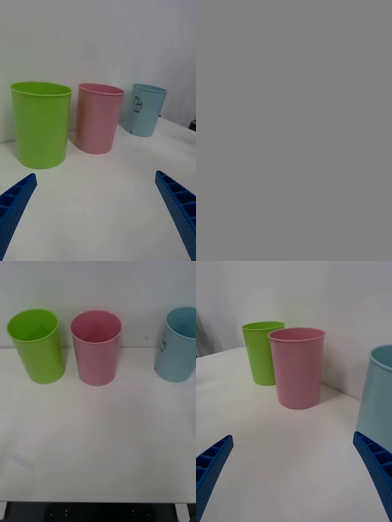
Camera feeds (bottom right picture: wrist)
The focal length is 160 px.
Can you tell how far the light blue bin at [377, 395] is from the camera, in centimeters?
28.5 centimeters.
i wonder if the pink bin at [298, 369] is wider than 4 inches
Yes.
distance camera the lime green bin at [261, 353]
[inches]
23.0 inches.
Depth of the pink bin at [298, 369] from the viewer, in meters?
0.440 meters.
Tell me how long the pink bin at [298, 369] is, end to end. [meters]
0.266 meters.
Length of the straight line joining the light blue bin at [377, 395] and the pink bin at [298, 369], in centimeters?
21.8 centimeters.
